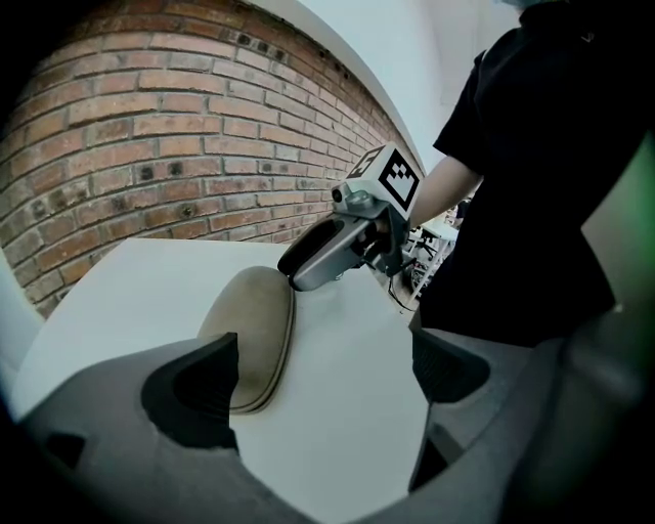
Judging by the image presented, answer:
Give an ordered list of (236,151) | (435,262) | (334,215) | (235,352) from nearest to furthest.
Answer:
(235,352)
(334,215)
(236,151)
(435,262)

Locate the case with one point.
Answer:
(251, 329)

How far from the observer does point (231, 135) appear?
1.098 feet

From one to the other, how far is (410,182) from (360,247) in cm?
9.5

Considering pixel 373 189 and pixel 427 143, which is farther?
pixel 427 143

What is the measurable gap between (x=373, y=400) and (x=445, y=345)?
0.328 ft

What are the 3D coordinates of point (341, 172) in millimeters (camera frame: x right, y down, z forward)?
(79, -503, 818)

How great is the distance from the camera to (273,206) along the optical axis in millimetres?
582

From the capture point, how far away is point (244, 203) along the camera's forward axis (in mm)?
476

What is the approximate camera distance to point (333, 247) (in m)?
0.15

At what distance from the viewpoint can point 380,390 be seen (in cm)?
12.4

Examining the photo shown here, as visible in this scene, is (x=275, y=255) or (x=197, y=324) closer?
(x=197, y=324)

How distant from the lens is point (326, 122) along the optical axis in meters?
0.57

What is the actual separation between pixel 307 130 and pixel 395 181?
60.6cm

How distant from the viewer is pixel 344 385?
0.13m

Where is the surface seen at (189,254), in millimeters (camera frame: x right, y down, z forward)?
(-264, -10, 239)

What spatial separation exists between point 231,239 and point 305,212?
0.38 m

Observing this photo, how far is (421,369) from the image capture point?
87mm
